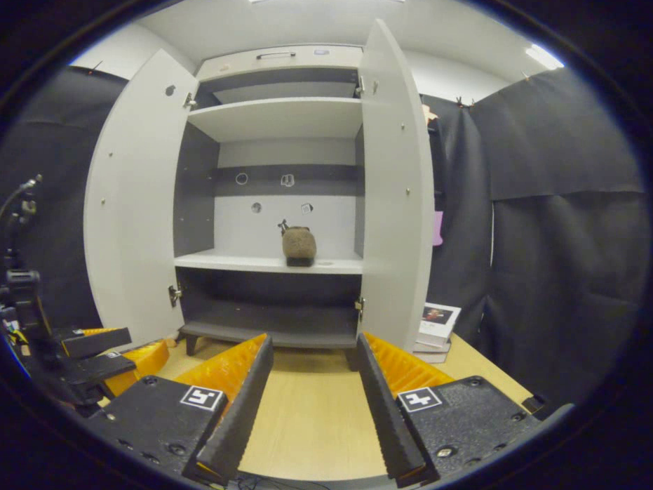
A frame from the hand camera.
What depth would a depth sensor at the camera report for the surface at (346, 298) in centimeters? -> 76.6
What depth would a depth sensor at the camera report for the surface at (457, 230) in centimeters? -> 96.5
What depth would a depth sensor at the camera report for the surface at (203, 284) in centimeters? -> 65.1
